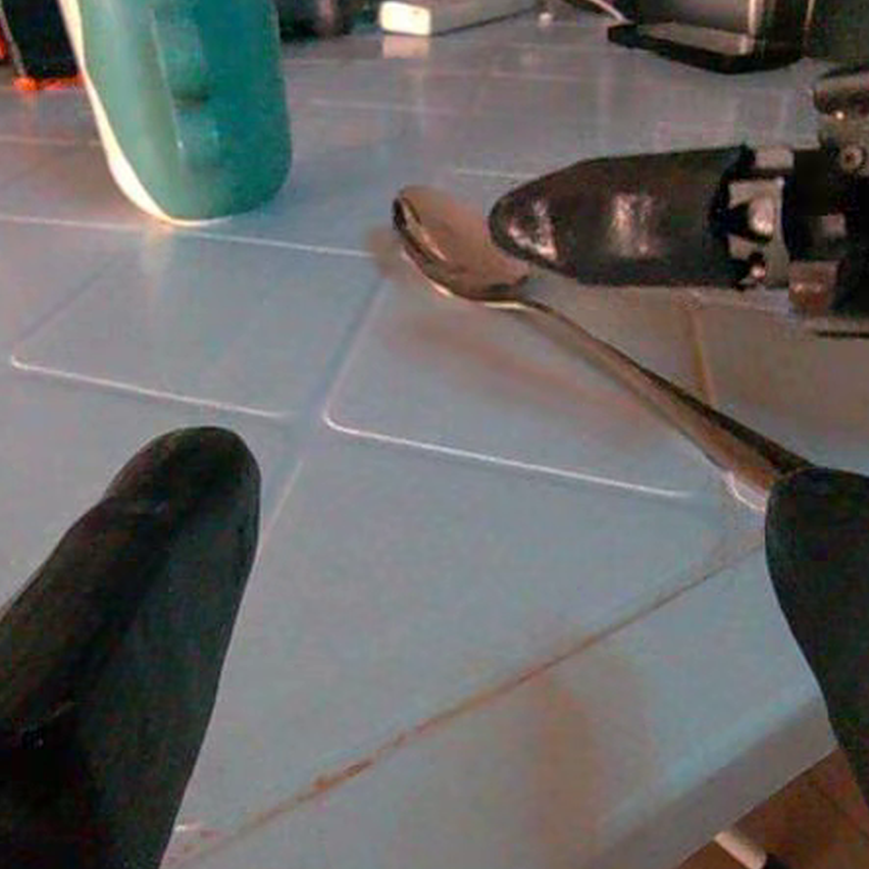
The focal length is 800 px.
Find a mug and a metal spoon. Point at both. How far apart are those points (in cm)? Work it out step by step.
Mug: pixel (173, 42), depth ~ 27.7 cm
Metal spoon: pixel (444, 234), depth ~ 27.0 cm
Difference in the image plane ~ 11.8 cm
Depth difference = 27.7 - 27.0 = 0.7 cm
Straight-line distance = sqrt(difference in the image plane**2 + depth difference**2) = sqrt(11.8**2 + 0.7**2) = 11.8 cm
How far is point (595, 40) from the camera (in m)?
0.65
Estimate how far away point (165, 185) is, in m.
0.31
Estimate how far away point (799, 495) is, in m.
0.09
